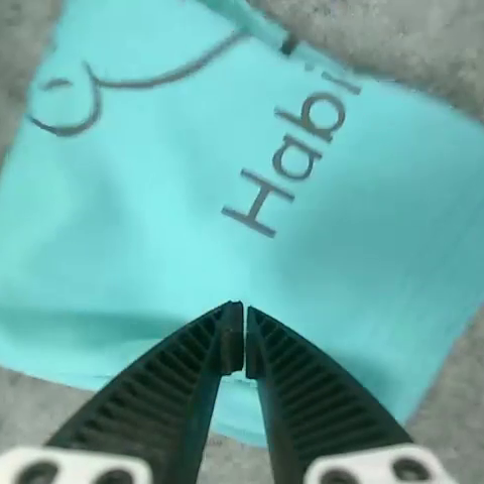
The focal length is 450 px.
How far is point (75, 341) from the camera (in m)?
0.155
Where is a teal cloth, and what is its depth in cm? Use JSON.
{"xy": [193, 168], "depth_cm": 14.7}
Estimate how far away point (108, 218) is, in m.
0.149
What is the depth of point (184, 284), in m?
0.156
